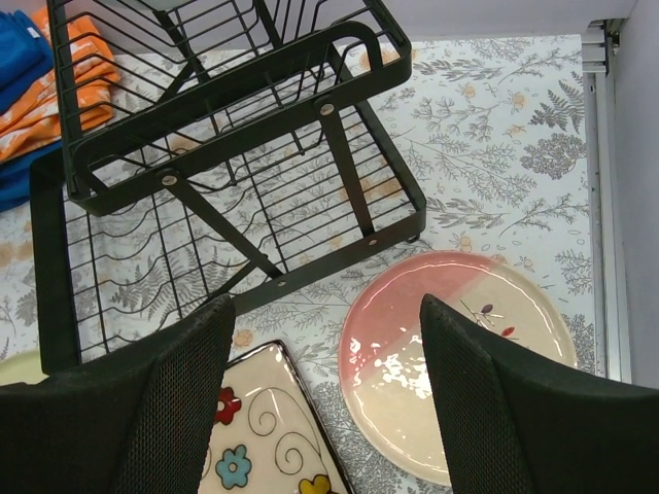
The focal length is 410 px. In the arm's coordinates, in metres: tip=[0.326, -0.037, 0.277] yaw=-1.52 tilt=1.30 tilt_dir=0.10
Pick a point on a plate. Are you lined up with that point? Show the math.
Plate: at (383, 373)
Spot straight below the gripper: (384, 383)
Error right in the picture ≈ 0.000 m
Error up in the picture ≈ 0.010 m
Picture right, in the arm's axes = (cos(yaw), sin(yaw)) = (cos(-1.52), sin(-1.52)) = (0.051, -0.999)
Picture up, in the arm's axes = (-sin(yaw), cos(yaw)) = (0.999, 0.051)
Move = error right × picture right + error up × picture up = 0.000 × (0.051, -0.999) + 0.010 × (0.999, 0.051) = (0.010, 0.001) m
New position = tip + move = (0.326, -0.037) + (0.010, 0.001) = (0.336, -0.036) m
Length of the move = √(0.010² + 0.001²) = 0.010 m
Lined up (within 0.02 m)? 0.010 < 0.02, so yes
